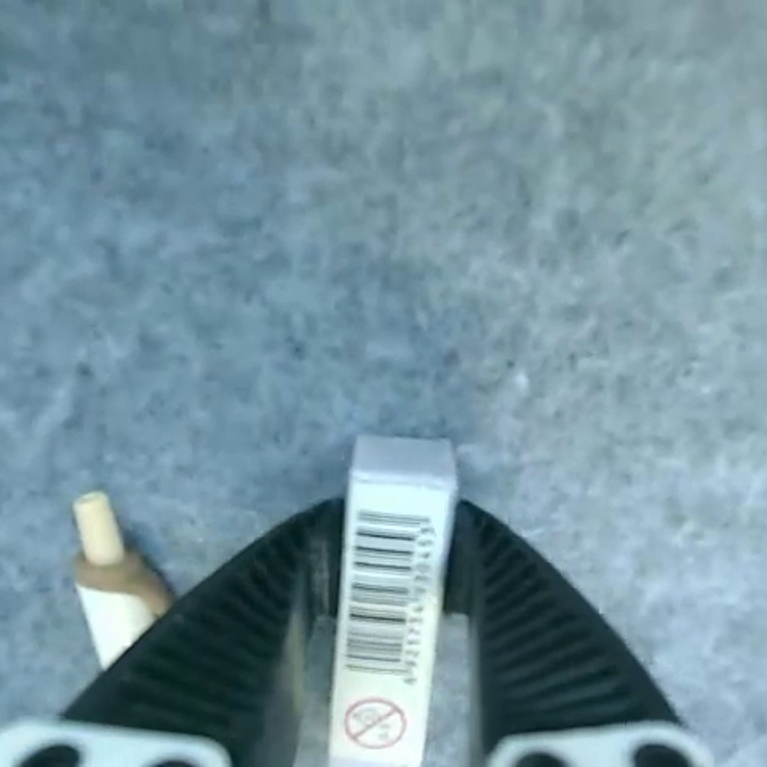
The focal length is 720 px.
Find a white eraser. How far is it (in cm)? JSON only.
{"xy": [398, 577], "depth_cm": 10.9}
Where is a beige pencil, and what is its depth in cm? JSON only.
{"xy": [109, 590], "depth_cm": 12.0}
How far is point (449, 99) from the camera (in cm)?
10.3
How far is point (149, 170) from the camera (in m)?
0.107
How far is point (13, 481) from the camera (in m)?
0.123
